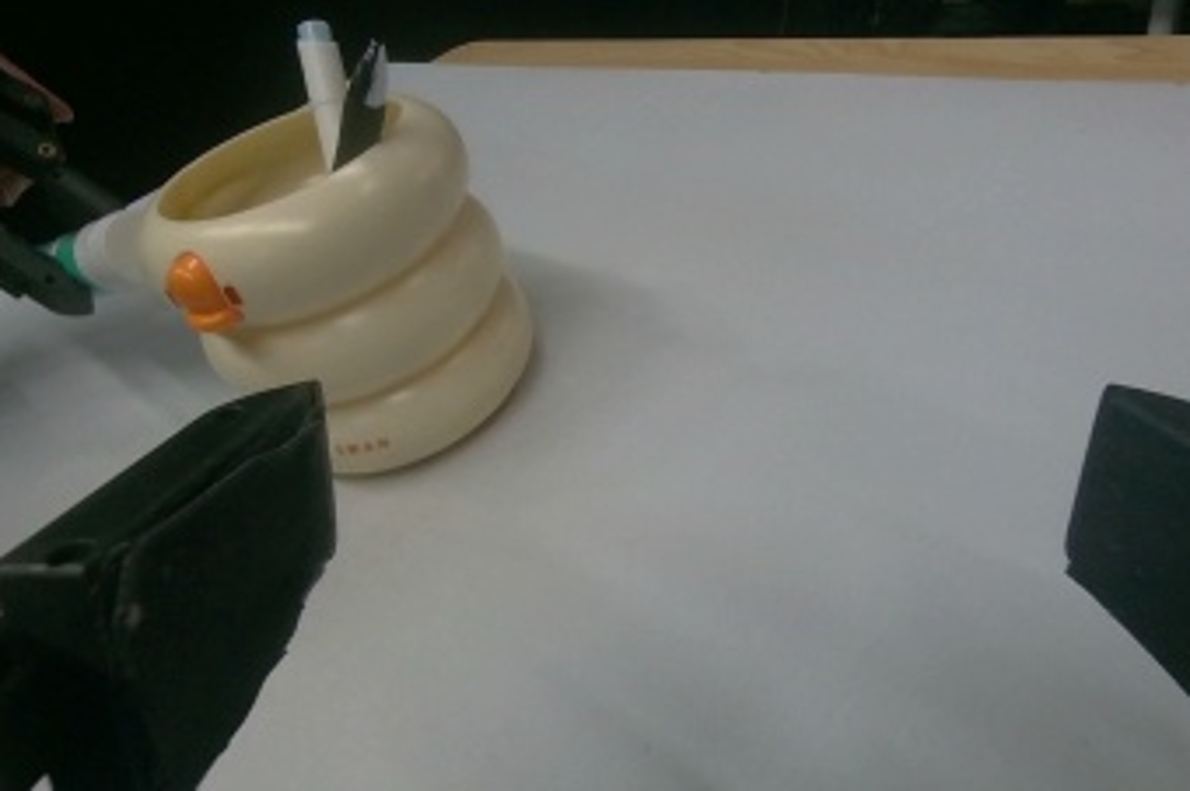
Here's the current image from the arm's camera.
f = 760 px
How far should the jaws open to grab the cream ringed pen holder at (341,288)? Use a full sentence.
=> A gripper closing on the cream ringed pen holder at (341,288) needs an opening of about 9.4cm.
How far into the scene is the small orange knob at (208,302), counting from the camera? Use a full sentence.
=> From the lens, the small orange knob at (208,302) is about 19.8cm away.
Estimate the true distance between the small orange knob at (208,302) and the dark pen at (362,117). Use a full sentence.
=> A string stretched from the small orange knob at (208,302) to the dark pen at (362,117) would measure 6.4cm.
Do you think the cream ringed pen holder at (341,288) or the white pen at (320,61) is closer to the camera? Use a full sentence.
=> Weighing the cream ringed pen holder at (341,288) against the white pen at (320,61) for camera distance, the nearer is the cream ringed pen holder.
